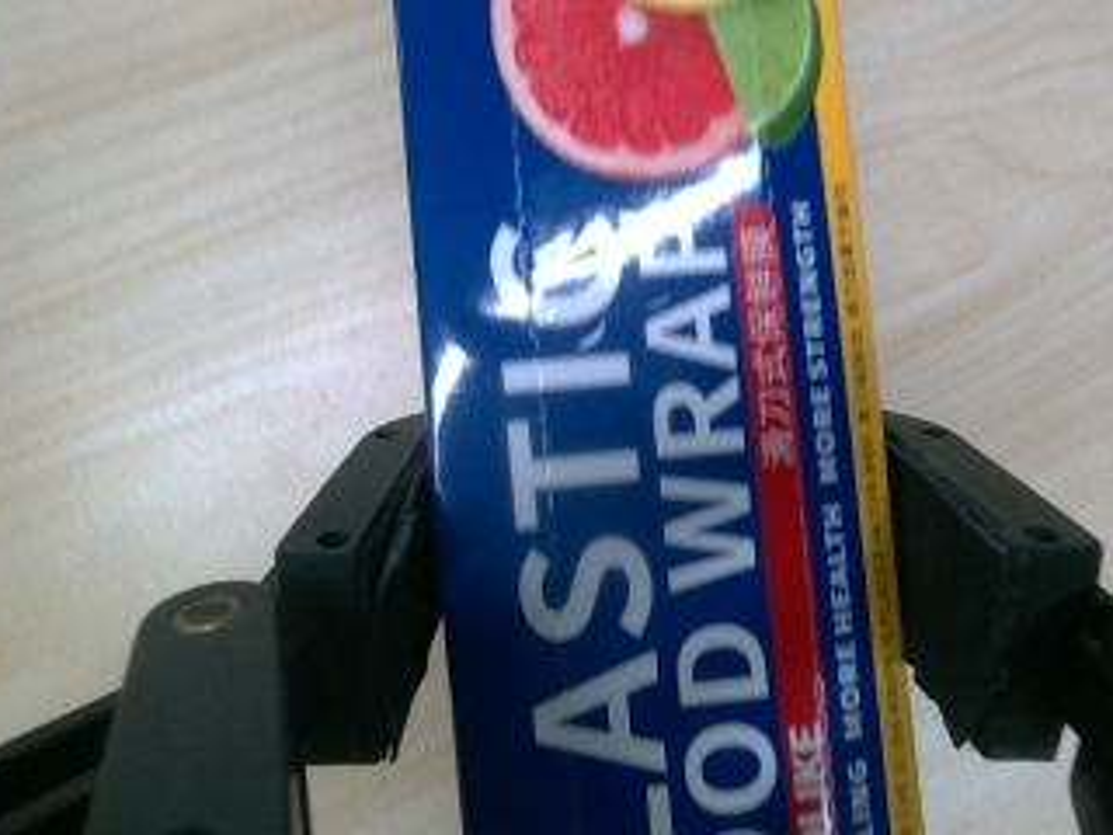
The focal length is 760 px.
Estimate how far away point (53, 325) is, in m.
0.125
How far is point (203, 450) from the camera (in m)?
0.127
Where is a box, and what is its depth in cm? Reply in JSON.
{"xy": [669, 607], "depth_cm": 7.8}
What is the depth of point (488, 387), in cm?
8.1
